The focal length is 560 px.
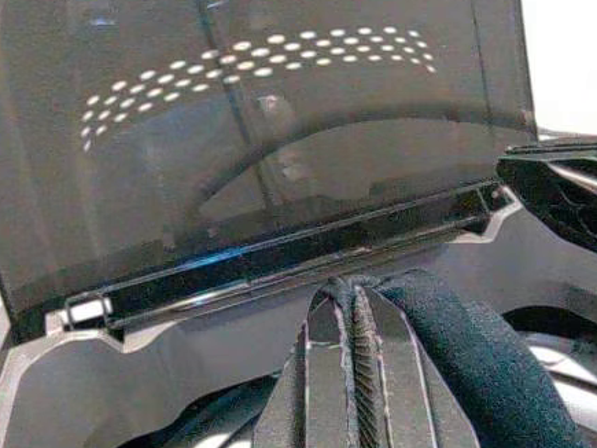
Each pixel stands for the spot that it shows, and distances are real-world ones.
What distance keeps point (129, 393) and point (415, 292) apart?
0.321m

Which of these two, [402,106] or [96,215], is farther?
[402,106]

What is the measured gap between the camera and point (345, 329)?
9.0 centimetres

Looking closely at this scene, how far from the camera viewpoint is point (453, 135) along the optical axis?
461 millimetres

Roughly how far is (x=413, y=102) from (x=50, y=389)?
33.4 cm

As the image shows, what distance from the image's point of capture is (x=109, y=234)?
39.0 centimetres

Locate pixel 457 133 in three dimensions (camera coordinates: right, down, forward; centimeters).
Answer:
(13.0, -7.3, 46.1)

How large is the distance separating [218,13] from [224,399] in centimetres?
29.5

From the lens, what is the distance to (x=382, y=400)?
7.4 centimetres

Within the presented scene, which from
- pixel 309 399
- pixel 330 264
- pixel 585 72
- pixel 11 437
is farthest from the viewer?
pixel 585 72

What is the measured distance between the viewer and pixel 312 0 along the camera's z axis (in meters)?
0.403

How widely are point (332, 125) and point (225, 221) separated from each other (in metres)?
0.111

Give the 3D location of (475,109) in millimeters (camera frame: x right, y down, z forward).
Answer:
(144, -93, 460)

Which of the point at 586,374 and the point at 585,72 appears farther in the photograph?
the point at 585,72

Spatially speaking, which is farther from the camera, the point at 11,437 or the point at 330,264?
the point at 330,264

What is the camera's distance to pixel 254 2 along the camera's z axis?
39.0cm

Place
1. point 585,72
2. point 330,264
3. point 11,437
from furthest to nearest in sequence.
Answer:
point 585,72 → point 330,264 → point 11,437

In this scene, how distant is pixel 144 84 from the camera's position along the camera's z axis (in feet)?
1.242

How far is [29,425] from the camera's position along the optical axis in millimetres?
295

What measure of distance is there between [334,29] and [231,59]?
8.1 cm

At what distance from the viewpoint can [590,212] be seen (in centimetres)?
16.6

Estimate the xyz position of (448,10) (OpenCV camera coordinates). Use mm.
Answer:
(115, -164, 437)

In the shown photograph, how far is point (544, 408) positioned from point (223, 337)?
0.323m
